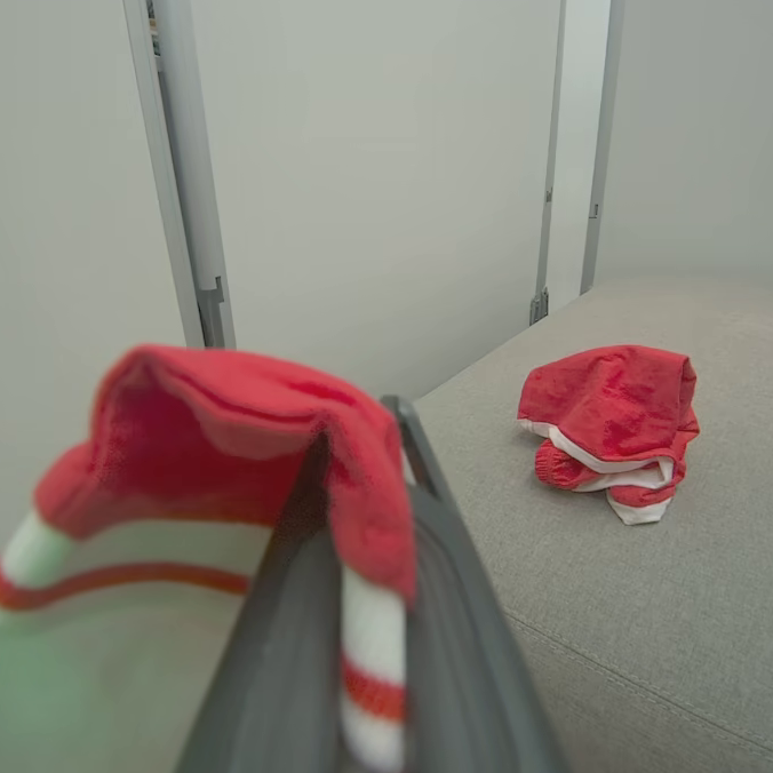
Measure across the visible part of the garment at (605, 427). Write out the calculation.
Actual size ≈ 13.0 cm
Opposite edges: (590, 490), (626, 345)
Size in pixels = √((626 - 590)² + (490 - 345)²) = 149 px
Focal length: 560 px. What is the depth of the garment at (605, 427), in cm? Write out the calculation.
Depth = focal length · actual size / size in pixels = 560 · 13.0 / 149 = 48.9 cm
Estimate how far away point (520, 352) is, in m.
0.816
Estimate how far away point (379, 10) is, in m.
0.826
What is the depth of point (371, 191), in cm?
91.3
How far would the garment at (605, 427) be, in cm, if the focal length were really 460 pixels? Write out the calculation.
Depth = focal length · actual size / size in pixels = 460 · 13.0 / 149 = 40.1 cm
